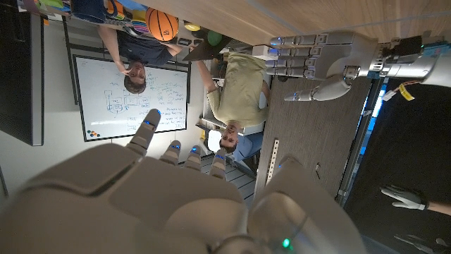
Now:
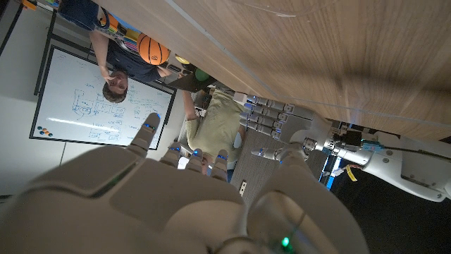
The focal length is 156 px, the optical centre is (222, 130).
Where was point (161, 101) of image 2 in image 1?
[179, 82]
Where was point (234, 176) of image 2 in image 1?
[265, 135]
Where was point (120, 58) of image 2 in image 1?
[132, 48]
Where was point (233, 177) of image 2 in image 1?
[265, 137]
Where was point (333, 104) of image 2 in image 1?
[378, 20]
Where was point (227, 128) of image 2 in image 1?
[249, 90]
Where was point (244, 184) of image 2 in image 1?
[276, 142]
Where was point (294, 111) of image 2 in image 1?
[328, 39]
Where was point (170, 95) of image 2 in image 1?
[185, 73]
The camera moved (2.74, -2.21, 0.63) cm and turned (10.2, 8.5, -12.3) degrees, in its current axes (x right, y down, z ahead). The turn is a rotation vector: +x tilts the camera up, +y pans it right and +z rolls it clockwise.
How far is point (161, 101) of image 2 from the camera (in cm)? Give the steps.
Match in image 1: (179, 82)
Lens distortion: small
Corrected for the turn = (179, 82) rotated by (-10.2, -8.5, 12.3) degrees = (164, 99)
Shift in x = 164 - 161 = 3 px, too small to triangulate
Estimated depth ≈ 209.1 cm
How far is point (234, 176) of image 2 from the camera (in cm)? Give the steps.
Match in image 1: (265, 135)
Lens distortion: small
Corrected for the turn = (265, 135) rotated by (-10.2, -8.5, 12.3) degrees = (237, 169)
Shift in y = 169 - 176 = -7 px, too small to triangulate
Estimated depth ≈ 145.9 cm
